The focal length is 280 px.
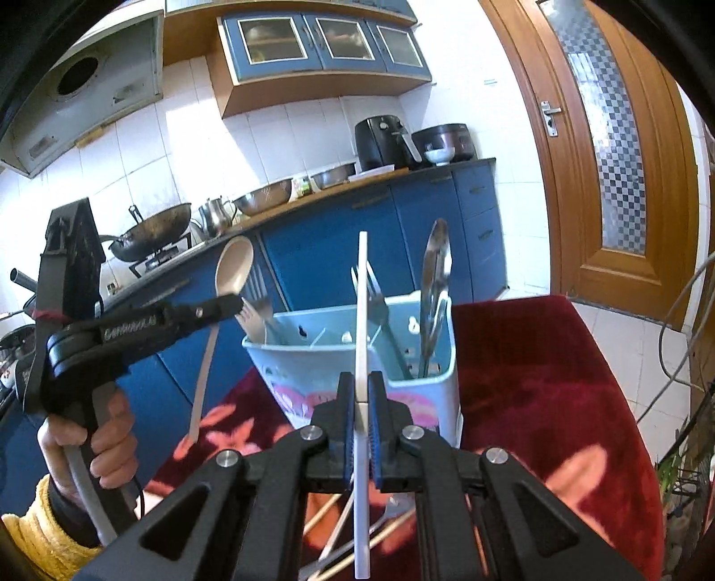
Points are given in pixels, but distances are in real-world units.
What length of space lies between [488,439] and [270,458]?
23.9 centimetres

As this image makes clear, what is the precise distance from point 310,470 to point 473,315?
0.415 meters

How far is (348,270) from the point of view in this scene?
84.6 centimetres

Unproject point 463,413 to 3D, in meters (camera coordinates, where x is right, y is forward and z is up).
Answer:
(0.115, 0.271, -0.112)

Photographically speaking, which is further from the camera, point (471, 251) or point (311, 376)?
point (471, 251)

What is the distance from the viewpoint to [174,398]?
602 millimetres

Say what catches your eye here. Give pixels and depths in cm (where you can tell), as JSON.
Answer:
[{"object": "metal spoon", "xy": [436, 268], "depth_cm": 21.0}, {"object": "beige spoon", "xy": [233, 268], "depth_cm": 21.8}, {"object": "white chopstick", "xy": [363, 313], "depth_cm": 14.7}, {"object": "dark red flowered cloth", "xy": [536, 358], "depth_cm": 29.6}, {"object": "fork", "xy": [373, 290]}]

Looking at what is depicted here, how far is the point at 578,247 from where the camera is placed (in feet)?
3.401

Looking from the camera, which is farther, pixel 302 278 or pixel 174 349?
pixel 302 278

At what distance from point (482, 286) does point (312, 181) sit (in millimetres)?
1008

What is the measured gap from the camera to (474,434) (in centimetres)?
24.1

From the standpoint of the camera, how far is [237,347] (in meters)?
0.689

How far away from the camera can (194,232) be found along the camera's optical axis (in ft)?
3.156

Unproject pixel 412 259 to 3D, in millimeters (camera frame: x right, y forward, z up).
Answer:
(200, 997, 191)

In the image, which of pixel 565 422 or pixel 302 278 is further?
pixel 302 278

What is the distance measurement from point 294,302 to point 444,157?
905mm

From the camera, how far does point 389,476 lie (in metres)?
0.065

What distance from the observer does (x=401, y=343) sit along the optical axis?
0.825 ft
